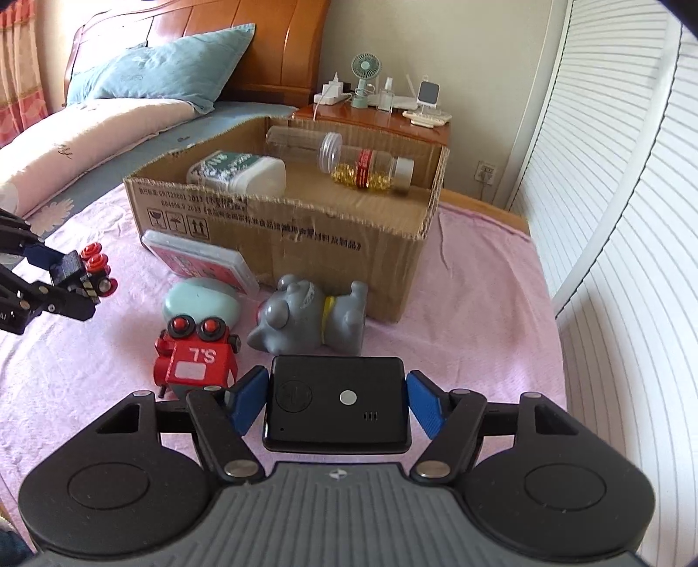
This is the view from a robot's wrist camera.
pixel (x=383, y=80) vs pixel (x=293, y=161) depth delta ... 0.63 m
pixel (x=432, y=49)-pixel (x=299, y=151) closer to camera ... Pixel (x=299, y=151)
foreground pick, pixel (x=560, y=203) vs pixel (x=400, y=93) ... Pixel (x=560, y=203)
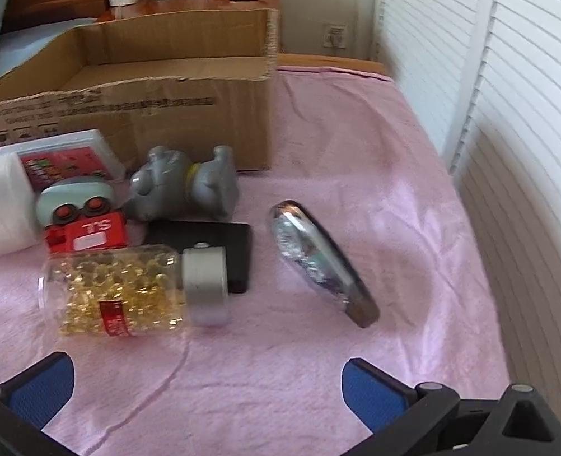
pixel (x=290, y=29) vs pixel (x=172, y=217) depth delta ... 1.05 m
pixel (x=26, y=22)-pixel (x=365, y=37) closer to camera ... Pixel (x=26, y=22)
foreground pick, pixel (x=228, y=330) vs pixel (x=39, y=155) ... Pixel (x=228, y=330)
